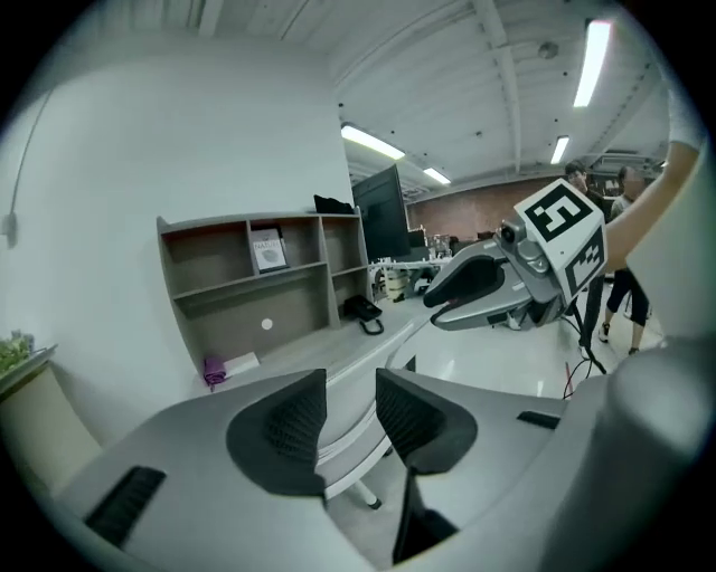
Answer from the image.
### depth of point (x=457, y=196)
4.41 metres

### Range to point (x=429, y=179)?
4.09 metres

### Point (x=499, y=205): how much farther than point (x=223, y=333)?
3.11 metres

### Which of point (x=376, y=143) or point (x=351, y=323) is the shorter distance from the camera?
Point (x=351, y=323)

### Does point (x=330, y=207) lie beyond 0.4 metres of the camera? True or false?
True

### I'd like to know the distance between point (x=499, y=205) and point (x=429, y=179).
2.20 metres

